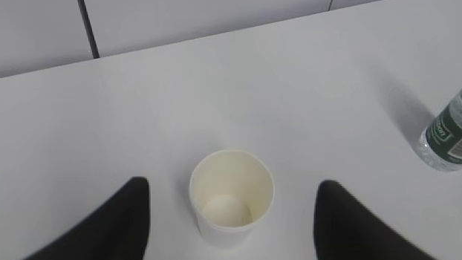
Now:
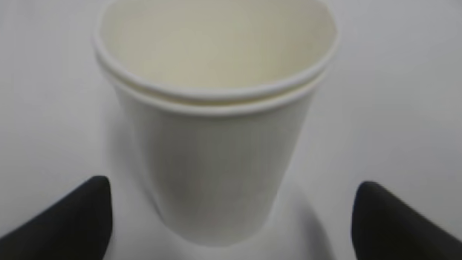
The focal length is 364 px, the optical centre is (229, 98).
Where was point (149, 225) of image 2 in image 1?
[198, 243]
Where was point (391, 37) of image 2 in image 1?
[324, 122]
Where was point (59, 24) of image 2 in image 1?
[132, 107]
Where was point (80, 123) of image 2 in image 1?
[159, 185]
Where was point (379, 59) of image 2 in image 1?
[313, 141]
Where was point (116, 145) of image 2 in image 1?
[178, 200]
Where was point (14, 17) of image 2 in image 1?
[104, 99]
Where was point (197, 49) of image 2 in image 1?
[220, 173]
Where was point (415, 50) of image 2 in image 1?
[334, 135]
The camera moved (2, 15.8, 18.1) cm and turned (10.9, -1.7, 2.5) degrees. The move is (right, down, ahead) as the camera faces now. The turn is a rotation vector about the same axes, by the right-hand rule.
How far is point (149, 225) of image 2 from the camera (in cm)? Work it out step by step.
In image 1: (198, 243)
Lens distortion: small
Without the rotation = (198, 243) rotated by (-10.9, 1.7, -2.5) degrees = (215, 332)
Parallax in y = 332 - 225 = 107 px
Pixels from centre = 332 - 98 = 234 px
Depth = (focal length · move down - pixels from centre · move ahead) / parallax = (364 · 15.8 - 234 · 18.1) / 107 = (5751.2 - 4235.4) / 107 = 1515.8 / 107 = 14.2 cm
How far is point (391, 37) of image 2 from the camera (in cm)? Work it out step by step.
In image 1: (324, 122)
Lens distortion: small
Without the rotation = (324, 122) rotated by (-10.9, 1.7, -2.5) degrees = (341, 189)
Parallax in y = 189 - 37 = 152 px
Pixels from centre = 189 - 98 = 91 px
Depth = (focal length · move down - pixels from centre · move ahead) / parallax = (364 · 15.8 - 91 · 18.1) / 152 = (5751.2 - 1647.1) / 152 = 4104.1 / 152 = 27.0 cm
